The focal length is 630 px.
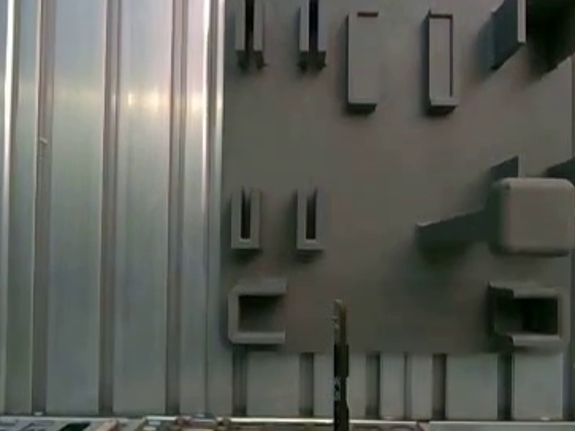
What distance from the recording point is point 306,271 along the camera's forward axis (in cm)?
36.5

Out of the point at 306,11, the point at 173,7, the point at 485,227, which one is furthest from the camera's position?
the point at 173,7

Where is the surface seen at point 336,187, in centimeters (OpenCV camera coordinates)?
(2.9, -1.6, 36.9)

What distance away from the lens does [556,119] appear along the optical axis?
0.373m

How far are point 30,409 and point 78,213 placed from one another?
11.8 centimetres

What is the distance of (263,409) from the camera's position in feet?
1.188

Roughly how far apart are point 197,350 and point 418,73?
20.8cm

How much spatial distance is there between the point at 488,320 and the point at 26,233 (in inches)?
10.89

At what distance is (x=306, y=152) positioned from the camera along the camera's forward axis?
37.0 centimetres

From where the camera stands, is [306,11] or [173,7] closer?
[306,11]

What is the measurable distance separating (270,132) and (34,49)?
149 mm

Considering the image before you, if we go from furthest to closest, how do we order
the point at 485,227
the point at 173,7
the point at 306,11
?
the point at 173,7 → the point at 306,11 → the point at 485,227

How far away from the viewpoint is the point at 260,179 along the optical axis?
1.210 ft

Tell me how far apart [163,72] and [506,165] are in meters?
0.206

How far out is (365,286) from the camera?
1.197 feet

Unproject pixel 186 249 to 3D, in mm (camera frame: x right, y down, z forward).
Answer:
(-59, 20, 371)

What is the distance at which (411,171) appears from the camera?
1.211 ft

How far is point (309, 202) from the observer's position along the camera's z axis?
360 mm

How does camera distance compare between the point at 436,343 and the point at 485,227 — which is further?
the point at 436,343

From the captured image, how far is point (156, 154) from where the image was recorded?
1.232ft

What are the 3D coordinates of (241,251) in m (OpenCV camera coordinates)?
(-0.027, 0.021, 0.366)

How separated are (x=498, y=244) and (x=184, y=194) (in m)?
0.200

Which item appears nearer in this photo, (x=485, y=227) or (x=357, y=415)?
(x=485, y=227)
